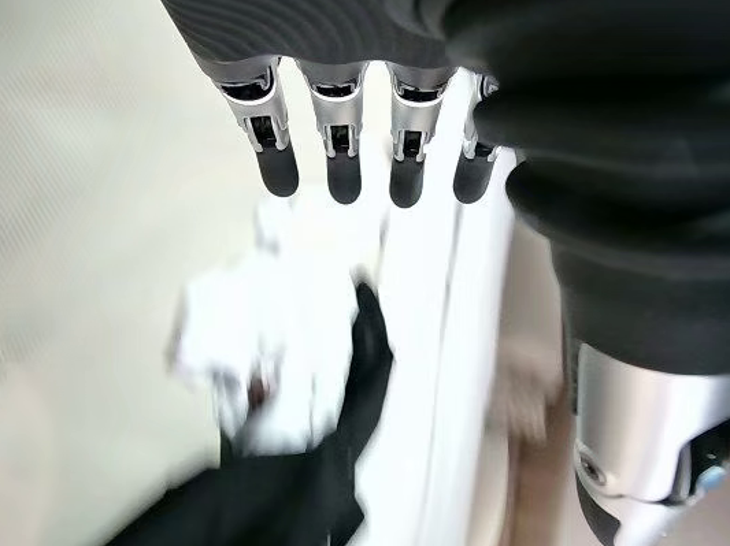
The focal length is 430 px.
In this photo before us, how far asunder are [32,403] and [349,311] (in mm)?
300

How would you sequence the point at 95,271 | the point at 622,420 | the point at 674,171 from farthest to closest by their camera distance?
the point at 95,271 > the point at 622,420 > the point at 674,171

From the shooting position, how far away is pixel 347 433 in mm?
470

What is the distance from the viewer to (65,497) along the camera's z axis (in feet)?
0.968

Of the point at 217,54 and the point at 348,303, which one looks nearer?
the point at 217,54

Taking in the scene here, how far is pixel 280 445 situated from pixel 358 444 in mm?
123

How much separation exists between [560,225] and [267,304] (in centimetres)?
35.2

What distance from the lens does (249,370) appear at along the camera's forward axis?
0.381 meters

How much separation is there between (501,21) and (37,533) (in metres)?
0.385

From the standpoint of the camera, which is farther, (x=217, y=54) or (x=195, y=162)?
(x=195, y=162)

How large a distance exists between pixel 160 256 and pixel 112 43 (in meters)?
0.147

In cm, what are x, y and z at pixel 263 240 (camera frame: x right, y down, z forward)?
(-9.3, -3.0, 40.6)

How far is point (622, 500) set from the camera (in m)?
0.079

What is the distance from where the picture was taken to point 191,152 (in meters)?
0.345

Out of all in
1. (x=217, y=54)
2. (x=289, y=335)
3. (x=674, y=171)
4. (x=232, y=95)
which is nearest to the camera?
(x=674, y=171)

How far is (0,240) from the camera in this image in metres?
0.277

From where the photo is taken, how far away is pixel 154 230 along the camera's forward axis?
1.075ft

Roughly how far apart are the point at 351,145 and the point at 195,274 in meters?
0.234

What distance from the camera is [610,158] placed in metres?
0.053

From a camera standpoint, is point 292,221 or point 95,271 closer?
point 95,271

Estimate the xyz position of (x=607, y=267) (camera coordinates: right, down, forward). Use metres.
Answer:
(0.034, -0.001, 0.061)

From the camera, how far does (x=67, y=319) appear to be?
29.3 cm

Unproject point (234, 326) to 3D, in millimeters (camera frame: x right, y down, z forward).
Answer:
(-109, 46, 370)
